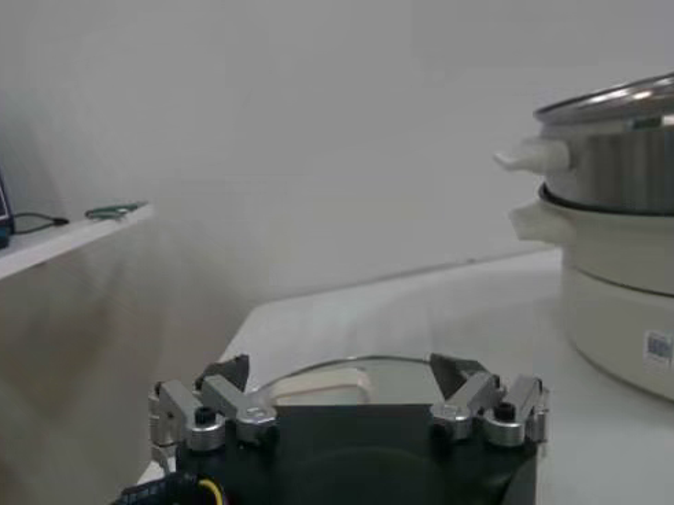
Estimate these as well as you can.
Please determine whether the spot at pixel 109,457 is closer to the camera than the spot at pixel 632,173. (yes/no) No
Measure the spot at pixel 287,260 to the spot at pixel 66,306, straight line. Around 45.6 centimeters
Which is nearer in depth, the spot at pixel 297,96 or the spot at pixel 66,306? The spot at pixel 297,96
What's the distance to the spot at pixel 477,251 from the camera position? Around 72.9 centimeters
